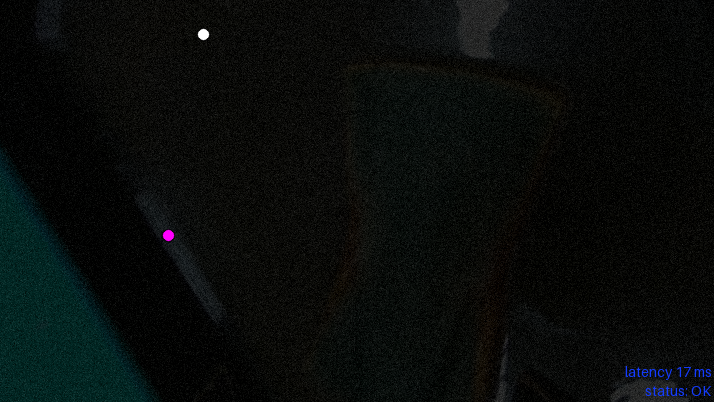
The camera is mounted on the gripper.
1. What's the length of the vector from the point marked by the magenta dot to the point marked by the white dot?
about 2.7 inches
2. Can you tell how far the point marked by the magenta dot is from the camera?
about 6.5 inches
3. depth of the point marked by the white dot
about 5.9 inches
